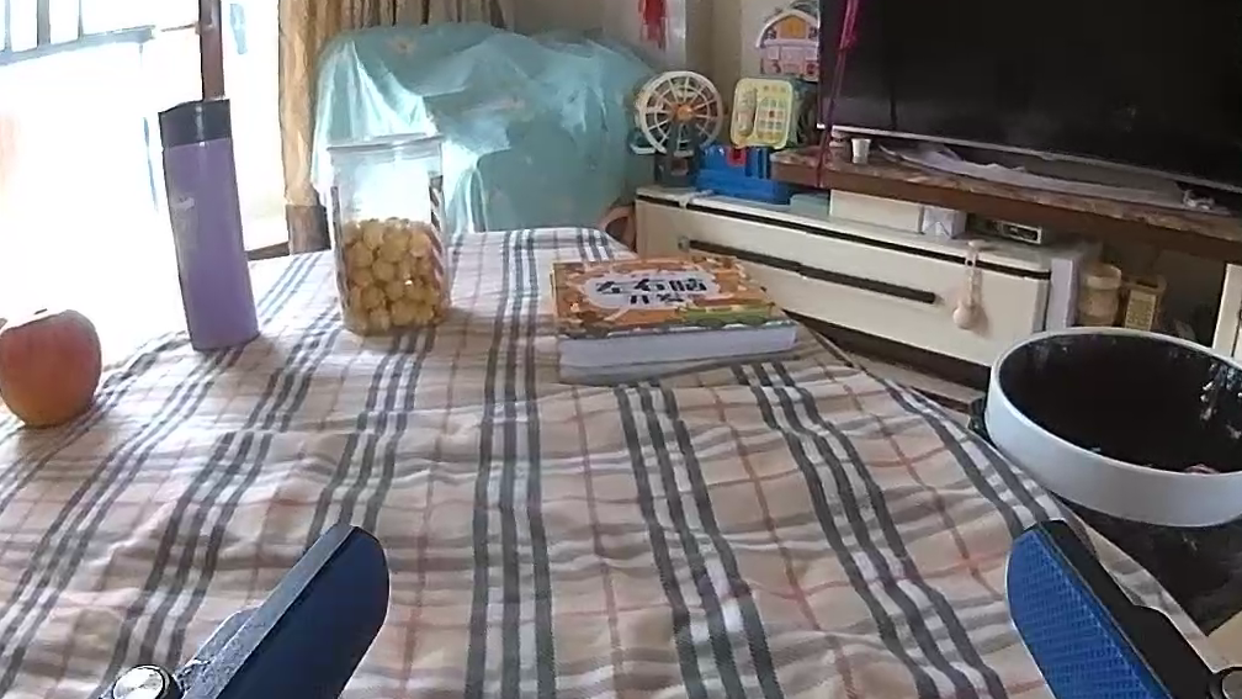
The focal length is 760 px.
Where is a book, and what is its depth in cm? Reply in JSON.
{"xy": [673, 310], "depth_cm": 53.8}
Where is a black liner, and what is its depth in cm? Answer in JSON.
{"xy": [1141, 421], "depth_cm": 46.7}
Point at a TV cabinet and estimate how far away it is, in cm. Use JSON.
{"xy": [913, 266], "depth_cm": 159.9}
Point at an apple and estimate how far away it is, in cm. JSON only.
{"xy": [47, 365], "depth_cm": 38.3}
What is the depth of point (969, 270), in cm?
151.2
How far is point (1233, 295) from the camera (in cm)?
119.4
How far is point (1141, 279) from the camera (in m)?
1.386
